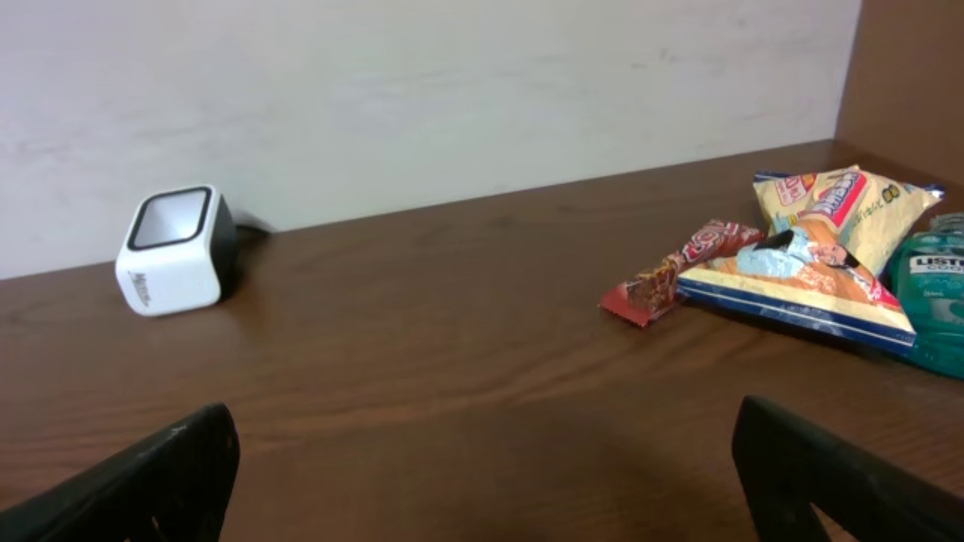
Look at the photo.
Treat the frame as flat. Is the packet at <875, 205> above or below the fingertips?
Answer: above
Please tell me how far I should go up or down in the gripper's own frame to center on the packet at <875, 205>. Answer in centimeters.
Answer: down: 4cm
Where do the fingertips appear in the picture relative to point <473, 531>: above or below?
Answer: above
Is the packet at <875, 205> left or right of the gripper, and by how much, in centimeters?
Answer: right: 30cm
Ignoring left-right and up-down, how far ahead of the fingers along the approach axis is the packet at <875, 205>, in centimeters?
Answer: approximately 28cm
